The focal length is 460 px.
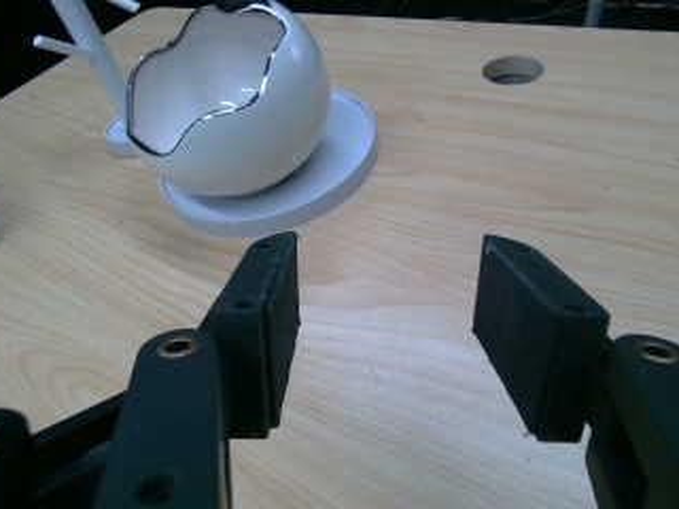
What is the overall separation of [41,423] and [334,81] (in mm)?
344

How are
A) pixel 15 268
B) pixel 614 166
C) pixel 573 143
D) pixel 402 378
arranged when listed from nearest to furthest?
pixel 402 378
pixel 614 166
pixel 573 143
pixel 15 268

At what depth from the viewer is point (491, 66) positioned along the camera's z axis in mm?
403

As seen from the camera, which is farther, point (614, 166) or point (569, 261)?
point (614, 166)

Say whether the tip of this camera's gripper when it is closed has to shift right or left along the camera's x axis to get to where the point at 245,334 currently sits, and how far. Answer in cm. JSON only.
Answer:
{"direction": "left", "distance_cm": 2.7}

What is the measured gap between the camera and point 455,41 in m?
0.44

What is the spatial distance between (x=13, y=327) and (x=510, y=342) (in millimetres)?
317

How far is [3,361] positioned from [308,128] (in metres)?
0.23

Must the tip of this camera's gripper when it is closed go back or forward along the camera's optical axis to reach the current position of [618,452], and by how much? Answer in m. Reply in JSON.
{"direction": "back", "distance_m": 0.044}

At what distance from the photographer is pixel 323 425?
21.5cm

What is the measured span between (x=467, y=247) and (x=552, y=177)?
0.08 metres

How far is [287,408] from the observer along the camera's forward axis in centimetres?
22.3

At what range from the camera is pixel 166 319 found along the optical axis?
27.5 centimetres

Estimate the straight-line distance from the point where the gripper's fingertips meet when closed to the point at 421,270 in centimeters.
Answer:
15.6

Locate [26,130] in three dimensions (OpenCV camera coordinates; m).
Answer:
(-0.324, -0.129, 0.482)

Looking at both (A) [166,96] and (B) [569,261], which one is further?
(A) [166,96]

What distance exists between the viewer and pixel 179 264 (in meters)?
0.30

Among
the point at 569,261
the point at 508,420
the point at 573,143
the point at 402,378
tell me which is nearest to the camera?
the point at 508,420

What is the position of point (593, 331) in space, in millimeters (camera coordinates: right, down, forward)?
(41, 13, 73)

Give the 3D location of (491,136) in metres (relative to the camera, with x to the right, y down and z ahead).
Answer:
(0.110, -0.085, 0.331)

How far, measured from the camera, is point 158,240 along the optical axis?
32.4cm

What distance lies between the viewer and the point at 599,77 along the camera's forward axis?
35.6 cm

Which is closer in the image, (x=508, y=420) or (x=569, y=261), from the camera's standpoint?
(x=508, y=420)

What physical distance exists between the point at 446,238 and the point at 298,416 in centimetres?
13.3

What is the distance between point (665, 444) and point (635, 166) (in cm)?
28.8

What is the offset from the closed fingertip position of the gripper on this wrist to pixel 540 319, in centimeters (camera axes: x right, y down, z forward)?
(2.3, 0.3, -3.3)

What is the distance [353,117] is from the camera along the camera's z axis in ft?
1.17
